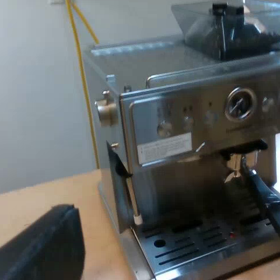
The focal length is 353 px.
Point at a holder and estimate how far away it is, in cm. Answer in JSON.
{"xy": [237, 169], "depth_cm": 54.5}
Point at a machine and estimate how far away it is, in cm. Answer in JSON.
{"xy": [181, 146], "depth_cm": 43.0}
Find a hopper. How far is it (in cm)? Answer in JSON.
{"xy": [239, 26], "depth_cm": 45.2}
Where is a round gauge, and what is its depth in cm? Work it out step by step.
Pixel: (241, 104)
Endpoints: (237, 121), (243, 88)
Span in pixels = √((243 − 237)² + (121 − 88)²) = 34 px
Physical span ≈ 4.3 cm
Distance from the camera = focal length × physical span / span in pixels = 353 × 4.3 / 34 = 44.6 cm
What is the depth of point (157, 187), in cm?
57.6
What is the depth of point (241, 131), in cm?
45.9
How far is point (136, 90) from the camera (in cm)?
38.1
